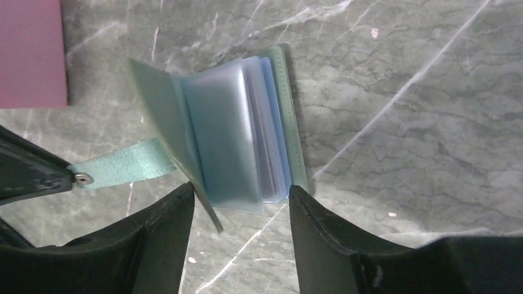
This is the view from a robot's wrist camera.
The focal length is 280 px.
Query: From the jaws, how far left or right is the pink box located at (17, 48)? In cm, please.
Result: 19.9 centimetres to the left.
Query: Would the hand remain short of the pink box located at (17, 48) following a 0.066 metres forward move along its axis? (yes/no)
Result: Yes.
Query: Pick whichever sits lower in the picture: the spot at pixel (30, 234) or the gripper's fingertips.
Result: The spot at pixel (30, 234).
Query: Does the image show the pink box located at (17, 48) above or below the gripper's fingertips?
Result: Above.
